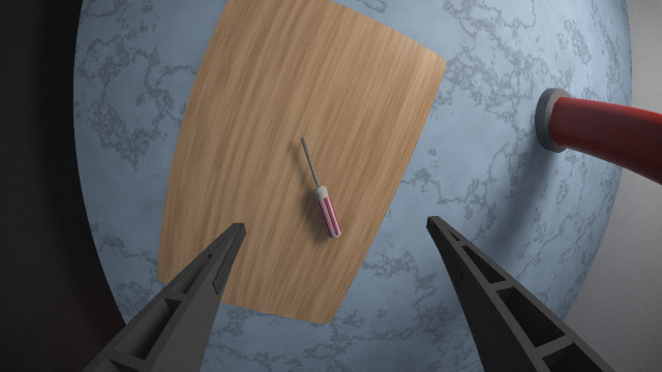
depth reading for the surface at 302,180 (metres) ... 0.248
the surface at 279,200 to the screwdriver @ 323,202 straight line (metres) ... 0.042
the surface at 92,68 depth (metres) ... 0.176
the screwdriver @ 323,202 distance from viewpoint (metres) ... 0.243
